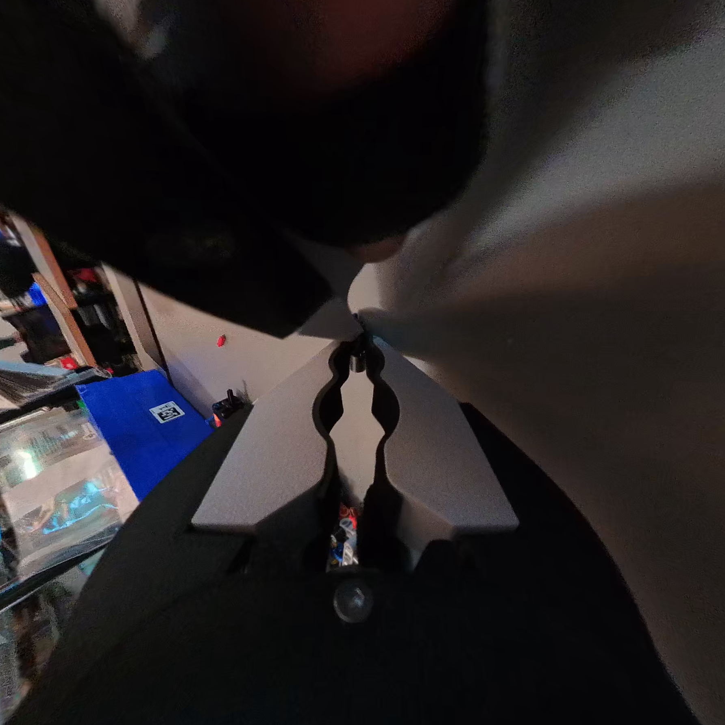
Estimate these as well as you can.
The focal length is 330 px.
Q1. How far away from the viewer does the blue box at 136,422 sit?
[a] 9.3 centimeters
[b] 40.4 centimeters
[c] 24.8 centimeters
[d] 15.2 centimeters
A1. [b] 40.4 centimeters

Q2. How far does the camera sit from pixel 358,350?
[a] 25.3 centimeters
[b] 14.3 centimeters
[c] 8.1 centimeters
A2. [b] 14.3 centimeters

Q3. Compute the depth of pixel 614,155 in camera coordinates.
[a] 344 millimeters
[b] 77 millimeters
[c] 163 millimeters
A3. [b] 77 millimeters

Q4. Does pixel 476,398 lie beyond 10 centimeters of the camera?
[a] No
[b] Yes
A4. [b] Yes

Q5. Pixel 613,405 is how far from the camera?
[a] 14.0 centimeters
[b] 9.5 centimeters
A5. [b] 9.5 centimeters

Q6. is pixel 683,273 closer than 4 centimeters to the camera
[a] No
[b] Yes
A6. [a] No

